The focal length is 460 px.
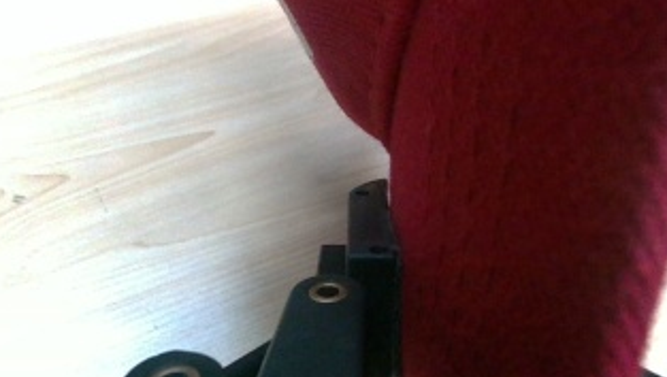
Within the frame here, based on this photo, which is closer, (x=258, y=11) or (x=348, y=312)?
(x=348, y=312)

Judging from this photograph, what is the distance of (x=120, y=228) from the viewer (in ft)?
0.68

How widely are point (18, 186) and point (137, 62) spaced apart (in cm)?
9.9

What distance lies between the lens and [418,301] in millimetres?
79

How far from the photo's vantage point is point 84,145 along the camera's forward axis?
235 millimetres

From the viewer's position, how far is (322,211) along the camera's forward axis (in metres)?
0.23

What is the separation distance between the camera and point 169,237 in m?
0.21

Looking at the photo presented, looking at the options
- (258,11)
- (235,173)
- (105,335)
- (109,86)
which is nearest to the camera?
(105,335)

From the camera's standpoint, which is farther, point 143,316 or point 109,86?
point 109,86

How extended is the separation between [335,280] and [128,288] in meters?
0.14

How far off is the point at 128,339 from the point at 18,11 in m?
0.23

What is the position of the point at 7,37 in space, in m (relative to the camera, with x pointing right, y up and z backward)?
(-0.186, 0.086, -0.278)

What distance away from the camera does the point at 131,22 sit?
11.85 inches

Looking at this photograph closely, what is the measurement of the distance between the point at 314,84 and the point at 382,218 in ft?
0.66

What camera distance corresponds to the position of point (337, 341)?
0.219 ft

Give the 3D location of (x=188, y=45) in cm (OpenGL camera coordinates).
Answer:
(-8.9, 8.8, -29.4)

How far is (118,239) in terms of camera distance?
0.673 feet

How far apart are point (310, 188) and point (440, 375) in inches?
6.65

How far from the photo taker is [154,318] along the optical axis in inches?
7.29

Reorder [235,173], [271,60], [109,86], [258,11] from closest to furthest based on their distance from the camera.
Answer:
[235,173], [109,86], [271,60], [258,11]

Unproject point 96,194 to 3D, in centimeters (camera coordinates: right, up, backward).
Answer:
(-10.8, -0.3, -21.8)

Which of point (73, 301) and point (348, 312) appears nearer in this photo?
point (348, 312)

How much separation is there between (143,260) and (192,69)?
130mm
